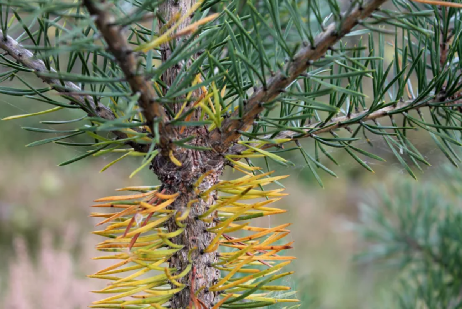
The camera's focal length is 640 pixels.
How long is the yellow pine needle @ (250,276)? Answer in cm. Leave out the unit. 4.2
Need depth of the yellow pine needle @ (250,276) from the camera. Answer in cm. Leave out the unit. 32.1
